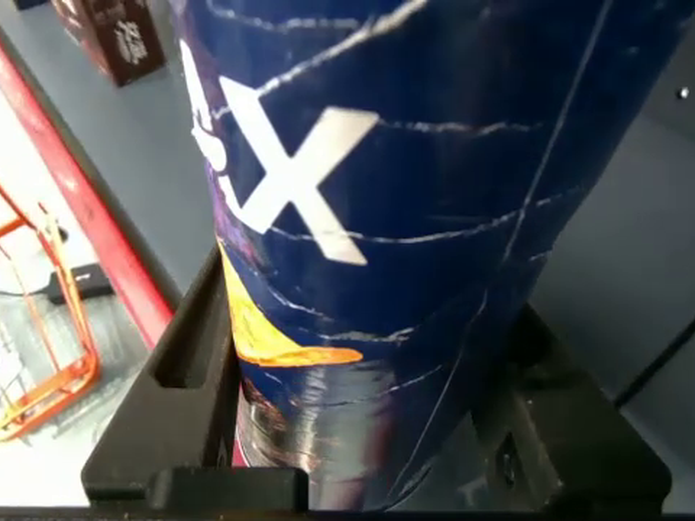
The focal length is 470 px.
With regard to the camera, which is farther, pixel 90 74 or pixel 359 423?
pixel 90 74

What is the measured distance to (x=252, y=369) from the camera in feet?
0.282

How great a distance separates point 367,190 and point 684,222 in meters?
0.288

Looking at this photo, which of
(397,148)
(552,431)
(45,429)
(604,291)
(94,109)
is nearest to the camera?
(397,148)

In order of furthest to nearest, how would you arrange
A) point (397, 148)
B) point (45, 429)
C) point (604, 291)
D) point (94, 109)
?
point (45, 429) → point (94, 109) → point (604, 291) → point (397, 148)

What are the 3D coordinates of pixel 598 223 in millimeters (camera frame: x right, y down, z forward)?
(140, -21, 276)

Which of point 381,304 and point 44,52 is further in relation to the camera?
point 44,52

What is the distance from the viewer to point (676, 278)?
0.837ft

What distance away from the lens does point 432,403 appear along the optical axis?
8.8cm

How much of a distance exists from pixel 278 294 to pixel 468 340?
3.2 centimetres

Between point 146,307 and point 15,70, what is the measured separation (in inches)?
11.20

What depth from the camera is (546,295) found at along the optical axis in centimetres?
24.8

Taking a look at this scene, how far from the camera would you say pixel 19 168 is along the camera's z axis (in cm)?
143.3

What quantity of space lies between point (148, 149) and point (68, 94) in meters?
0.106

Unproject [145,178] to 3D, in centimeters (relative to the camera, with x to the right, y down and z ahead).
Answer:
(-13.1, -5.3, 30.1)

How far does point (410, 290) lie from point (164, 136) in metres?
0.308

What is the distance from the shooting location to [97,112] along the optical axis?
0.345 m

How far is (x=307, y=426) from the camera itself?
0.091m

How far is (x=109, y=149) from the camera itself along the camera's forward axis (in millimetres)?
319

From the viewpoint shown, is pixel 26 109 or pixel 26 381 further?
pixel 26 381

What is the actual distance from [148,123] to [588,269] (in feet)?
0.982

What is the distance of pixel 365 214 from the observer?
0.056 m

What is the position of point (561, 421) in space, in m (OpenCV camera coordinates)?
(0.035, 0.026, 0.080)
